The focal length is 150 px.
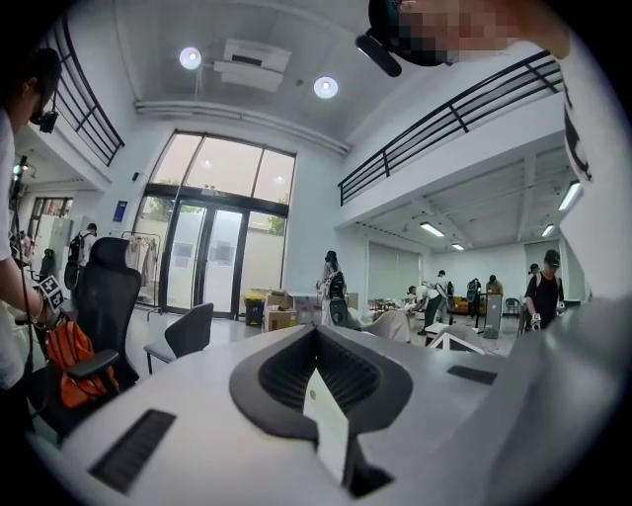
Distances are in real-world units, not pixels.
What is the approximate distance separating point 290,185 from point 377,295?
13.656ft

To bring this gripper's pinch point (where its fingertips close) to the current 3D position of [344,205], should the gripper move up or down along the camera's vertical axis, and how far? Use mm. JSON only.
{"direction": "up", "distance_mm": 1285}

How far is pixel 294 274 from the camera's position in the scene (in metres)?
3.34

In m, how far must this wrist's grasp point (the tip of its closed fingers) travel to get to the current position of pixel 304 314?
2.78

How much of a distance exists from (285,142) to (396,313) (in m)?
4.61

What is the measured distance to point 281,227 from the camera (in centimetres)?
361.6

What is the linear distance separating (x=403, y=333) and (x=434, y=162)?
91.42 inches

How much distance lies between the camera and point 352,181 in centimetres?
366.9

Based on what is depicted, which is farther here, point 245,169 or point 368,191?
point 245,169

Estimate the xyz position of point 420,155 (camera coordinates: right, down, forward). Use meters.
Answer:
(1.871, -1.739, 2.046)

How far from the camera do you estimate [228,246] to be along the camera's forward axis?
9.936ft

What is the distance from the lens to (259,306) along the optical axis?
2.80 m

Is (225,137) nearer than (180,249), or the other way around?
(180,249)

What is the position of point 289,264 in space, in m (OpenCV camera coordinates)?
(-0.553, 0.242, 3.320)

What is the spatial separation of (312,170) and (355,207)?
1716mm

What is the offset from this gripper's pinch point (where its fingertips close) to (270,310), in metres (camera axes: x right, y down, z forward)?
(-0.746, 0.900, 2.238)

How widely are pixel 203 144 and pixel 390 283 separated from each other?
7.03 meters

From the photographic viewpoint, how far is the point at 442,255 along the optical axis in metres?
5.42

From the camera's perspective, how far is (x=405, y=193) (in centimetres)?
210.9

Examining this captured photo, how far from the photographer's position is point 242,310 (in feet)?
9.82

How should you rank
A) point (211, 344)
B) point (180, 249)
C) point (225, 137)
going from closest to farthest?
point (211, 344)
point (180, 249)
point (225, 137)

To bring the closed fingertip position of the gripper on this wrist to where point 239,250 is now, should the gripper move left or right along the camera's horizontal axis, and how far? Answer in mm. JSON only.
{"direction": "left", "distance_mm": 1665}

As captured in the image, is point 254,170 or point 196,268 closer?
point 196,268

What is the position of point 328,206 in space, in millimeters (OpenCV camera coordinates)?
(374, -1287, 3923)

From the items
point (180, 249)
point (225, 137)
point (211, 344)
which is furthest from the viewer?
point (225, 137)

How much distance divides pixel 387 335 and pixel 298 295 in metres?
1.85

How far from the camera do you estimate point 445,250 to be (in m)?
5.33
